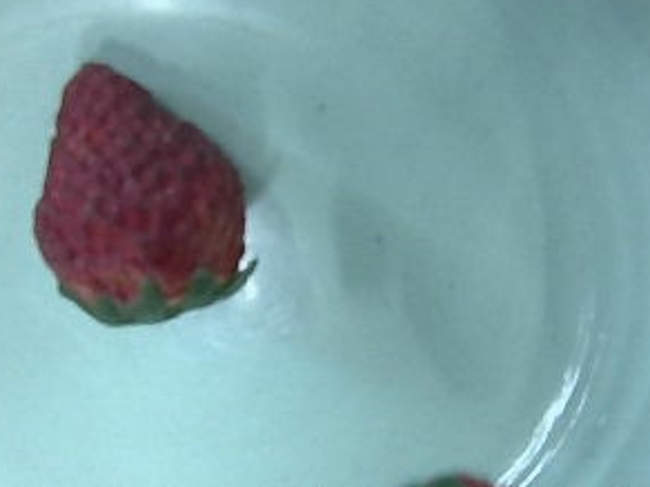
(1) What's the camera depth reading for the plate at (x=586, y=219)? Answer in meters. A rough figure will do.
Solution: 0.17
(2) Is the spot at (x=635, y=114) farther from the camera than the spot at (x=577, y=310)? (yes/no)
Solution: No.
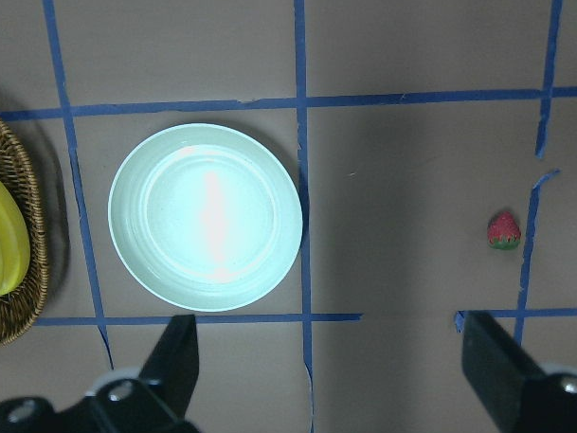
(3) What's the camera depth reading for the mint-green plate at (x=207, y=215)? Answer in meters. A rough figure will do.
Solution: 0.47
(4) Is the spot at (x=195, y=404) farther from the camera than the spot at (x=467, y=63)? (yes/no)
Solution: Yes.
